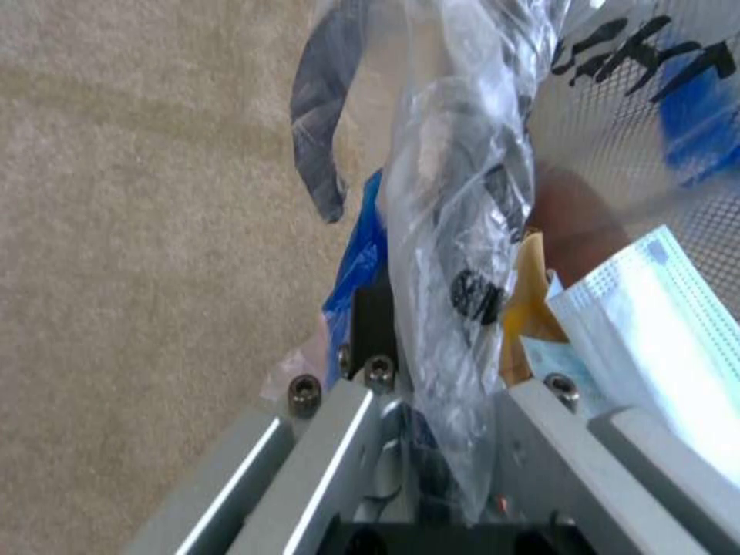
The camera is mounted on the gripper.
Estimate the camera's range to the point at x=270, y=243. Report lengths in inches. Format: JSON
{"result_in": 19.3}
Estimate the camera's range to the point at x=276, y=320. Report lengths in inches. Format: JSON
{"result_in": 17.9}
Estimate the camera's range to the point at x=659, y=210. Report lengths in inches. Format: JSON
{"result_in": 7.2}
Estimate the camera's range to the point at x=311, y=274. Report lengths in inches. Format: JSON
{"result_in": 19.5}
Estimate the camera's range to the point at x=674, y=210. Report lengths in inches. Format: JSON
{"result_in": 7.0}
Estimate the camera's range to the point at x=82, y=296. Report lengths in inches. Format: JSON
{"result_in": 15.3}
